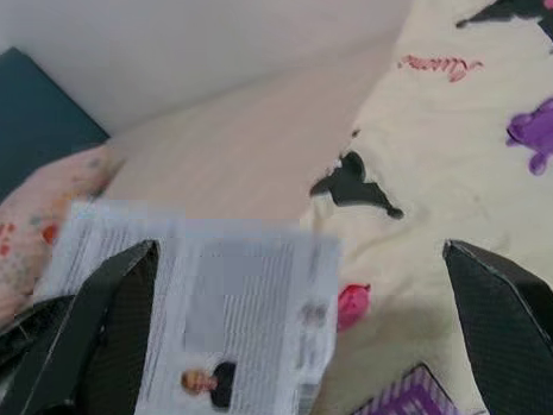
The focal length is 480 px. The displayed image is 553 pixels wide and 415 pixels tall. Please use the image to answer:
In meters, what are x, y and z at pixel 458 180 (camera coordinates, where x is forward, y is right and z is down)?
(0.542, 0.201, -0.031)

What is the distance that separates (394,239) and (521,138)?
0.582ft

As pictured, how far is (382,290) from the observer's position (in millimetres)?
486

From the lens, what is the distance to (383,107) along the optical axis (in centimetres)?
74.2

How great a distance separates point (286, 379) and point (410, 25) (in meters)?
0.728

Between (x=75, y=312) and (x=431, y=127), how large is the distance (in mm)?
615

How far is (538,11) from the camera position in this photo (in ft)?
2.187

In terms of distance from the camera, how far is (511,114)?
1.852 feet

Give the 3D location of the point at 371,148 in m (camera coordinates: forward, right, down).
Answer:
(0.667, 0.130, -0.082)

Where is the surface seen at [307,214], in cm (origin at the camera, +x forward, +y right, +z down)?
(61.0, 3.8, 0.9)

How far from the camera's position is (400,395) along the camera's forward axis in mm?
413

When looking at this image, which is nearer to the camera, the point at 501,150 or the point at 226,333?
the point at 226,333

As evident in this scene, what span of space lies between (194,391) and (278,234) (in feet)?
0.396

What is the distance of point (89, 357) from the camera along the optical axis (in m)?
0.070

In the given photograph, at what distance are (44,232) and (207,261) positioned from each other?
110.1 centimetres

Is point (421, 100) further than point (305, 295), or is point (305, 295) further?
point (421, 100)

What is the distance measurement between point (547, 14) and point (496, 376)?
707 mm

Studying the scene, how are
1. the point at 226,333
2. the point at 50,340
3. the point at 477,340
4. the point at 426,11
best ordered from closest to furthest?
the point at 50,340, the point at 477,340, the point at 226,333, the point at 426,11

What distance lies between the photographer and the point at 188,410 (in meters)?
0.317

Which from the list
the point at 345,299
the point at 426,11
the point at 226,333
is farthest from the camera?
the point at 426,11

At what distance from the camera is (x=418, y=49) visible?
79.8 centimetres

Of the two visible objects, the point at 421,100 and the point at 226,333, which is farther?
the point at 421,100

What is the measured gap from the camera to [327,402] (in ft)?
1.456
